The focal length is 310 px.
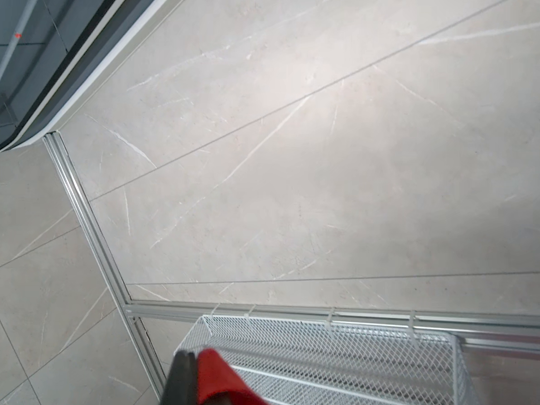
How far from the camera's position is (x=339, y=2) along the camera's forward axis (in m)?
0.365

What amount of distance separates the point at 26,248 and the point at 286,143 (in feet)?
2.254

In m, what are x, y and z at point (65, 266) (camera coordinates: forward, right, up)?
(0.723, -0.548, -0.165)

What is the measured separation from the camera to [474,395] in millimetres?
442

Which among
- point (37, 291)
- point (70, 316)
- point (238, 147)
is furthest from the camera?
point (70, 316)

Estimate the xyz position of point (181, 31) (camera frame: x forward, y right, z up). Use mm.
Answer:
(457, -141, 255)

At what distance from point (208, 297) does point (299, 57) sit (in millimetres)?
488

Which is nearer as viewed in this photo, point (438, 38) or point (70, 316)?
point (438, 38)

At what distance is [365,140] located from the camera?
1.339 ft

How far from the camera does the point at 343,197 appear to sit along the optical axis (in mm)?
447

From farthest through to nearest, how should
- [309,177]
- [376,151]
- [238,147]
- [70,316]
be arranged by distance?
[70,316]
[238,147]
[309,177]
[376,151]

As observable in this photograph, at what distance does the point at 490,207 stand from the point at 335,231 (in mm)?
165

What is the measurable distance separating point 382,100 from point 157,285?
24.94 inches

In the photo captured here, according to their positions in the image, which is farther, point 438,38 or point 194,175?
point 194,175

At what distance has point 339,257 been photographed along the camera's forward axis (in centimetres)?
48.7

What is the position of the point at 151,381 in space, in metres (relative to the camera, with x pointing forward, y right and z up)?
(0.879, -0.358, -0.508)

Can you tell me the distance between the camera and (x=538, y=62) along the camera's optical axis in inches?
12.93

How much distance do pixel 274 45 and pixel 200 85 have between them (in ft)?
0.447

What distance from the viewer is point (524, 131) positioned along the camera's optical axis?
0.351m

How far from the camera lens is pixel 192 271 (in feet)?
2.176

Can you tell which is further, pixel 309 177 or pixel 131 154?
pixel 131 154

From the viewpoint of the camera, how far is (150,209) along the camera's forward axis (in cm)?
65.2

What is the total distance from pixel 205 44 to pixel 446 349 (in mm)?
491
